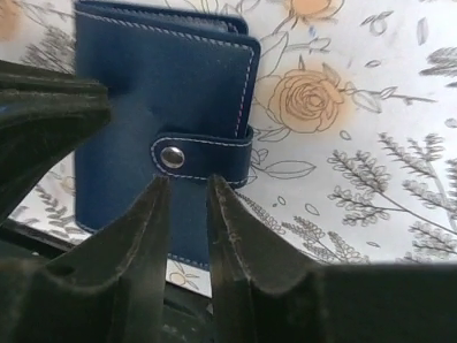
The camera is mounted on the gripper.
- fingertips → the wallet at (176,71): 47 mm
